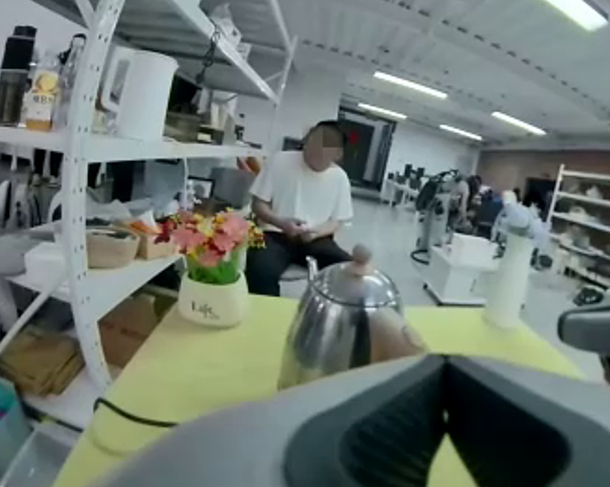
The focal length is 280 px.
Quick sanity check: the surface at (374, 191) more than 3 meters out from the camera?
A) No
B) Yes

B) Yes

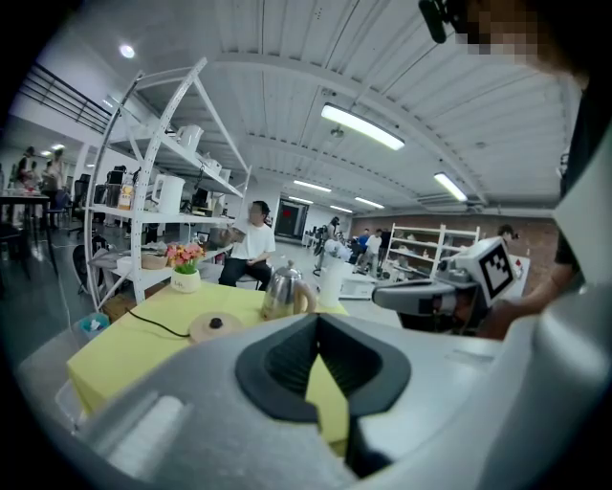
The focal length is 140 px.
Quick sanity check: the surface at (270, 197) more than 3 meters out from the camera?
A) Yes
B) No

A) Yes

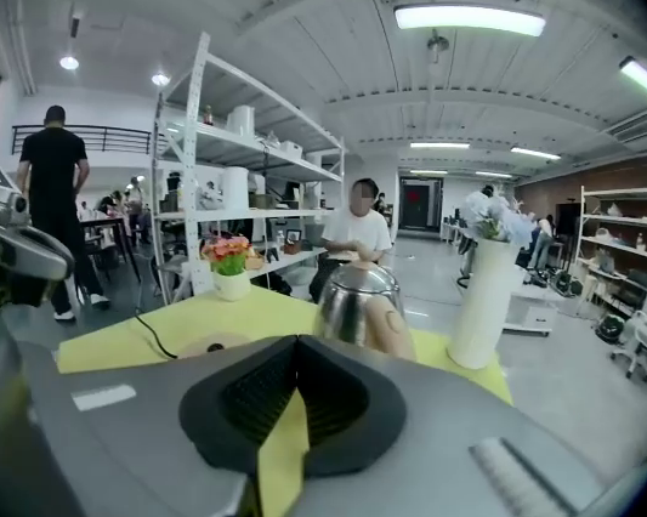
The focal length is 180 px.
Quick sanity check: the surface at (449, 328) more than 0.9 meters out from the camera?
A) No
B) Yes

B) Yes

